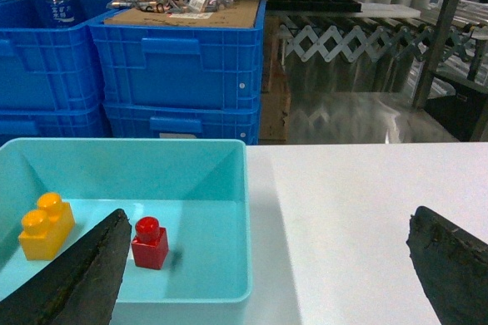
Input: To get the tool pointing straight at the orange-yellow two-stud brick, which way do I go and by how much? (in inches) Just the number. Count right and up as positive.
Output: [-8.8, -8.2]
Input: The small glossy red plastic block: offset from the fingertips, in the hand frame? (in inches) Just the number. Positive means right and up and forward.
Output: [-4.1, -8.6, +7.0]
Input: To get my fingers lined up with the shallow turquoise plastic box, which way and how far do I move sideways? (in inches) Just the number. Count right as positive.
Output: -3.1
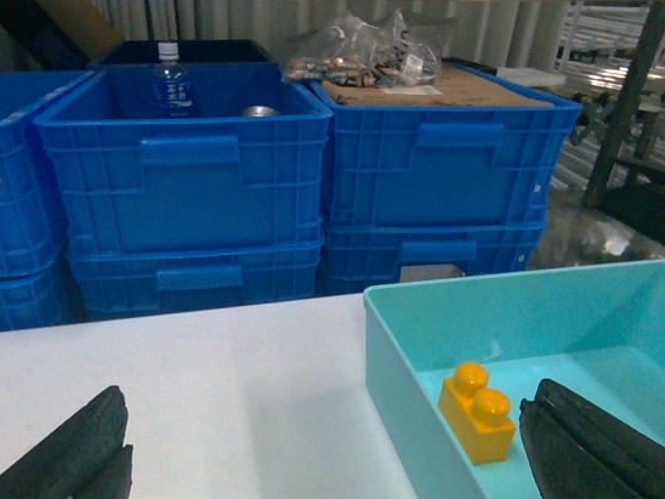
Input: To get the tool pointing straight at the orange-yellow two-stud brick, which way do I go and by how much? (in inches) Just the number. Count right and up as positive.
Output: [+5.2, -7.8]
